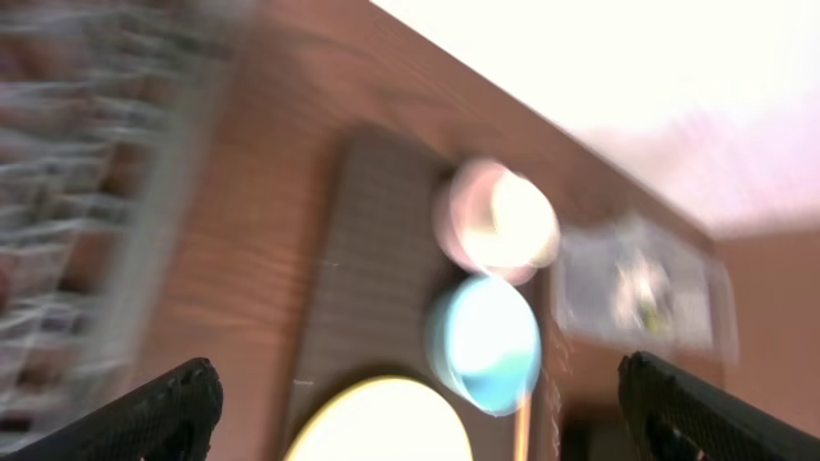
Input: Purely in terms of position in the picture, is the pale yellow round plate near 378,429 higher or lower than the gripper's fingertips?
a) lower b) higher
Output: a
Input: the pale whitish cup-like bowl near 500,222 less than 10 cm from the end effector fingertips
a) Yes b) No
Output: b
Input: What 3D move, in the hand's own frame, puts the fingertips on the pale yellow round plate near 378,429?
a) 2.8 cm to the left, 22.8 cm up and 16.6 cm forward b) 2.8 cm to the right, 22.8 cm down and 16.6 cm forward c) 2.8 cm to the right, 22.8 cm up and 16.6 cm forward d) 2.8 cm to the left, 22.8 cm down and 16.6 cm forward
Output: d
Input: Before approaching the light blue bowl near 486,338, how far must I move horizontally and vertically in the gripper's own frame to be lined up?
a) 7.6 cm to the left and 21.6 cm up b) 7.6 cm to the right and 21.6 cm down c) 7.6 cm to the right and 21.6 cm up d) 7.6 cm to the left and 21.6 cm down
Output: b
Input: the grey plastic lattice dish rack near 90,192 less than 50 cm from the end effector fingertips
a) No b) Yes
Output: b
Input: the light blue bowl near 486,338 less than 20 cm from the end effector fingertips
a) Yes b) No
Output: b
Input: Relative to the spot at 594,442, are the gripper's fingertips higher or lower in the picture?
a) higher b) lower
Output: a
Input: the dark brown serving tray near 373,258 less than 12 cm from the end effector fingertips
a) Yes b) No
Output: b
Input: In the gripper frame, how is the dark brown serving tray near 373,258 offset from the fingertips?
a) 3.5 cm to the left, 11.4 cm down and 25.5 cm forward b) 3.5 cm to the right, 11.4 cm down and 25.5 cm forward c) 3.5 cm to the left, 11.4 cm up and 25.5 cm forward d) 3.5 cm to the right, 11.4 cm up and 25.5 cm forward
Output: a
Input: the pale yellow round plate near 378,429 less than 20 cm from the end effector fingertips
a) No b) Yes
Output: a
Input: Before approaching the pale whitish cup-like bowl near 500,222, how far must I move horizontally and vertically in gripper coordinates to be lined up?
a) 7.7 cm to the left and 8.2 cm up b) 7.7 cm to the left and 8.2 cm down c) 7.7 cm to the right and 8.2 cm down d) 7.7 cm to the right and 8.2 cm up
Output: c
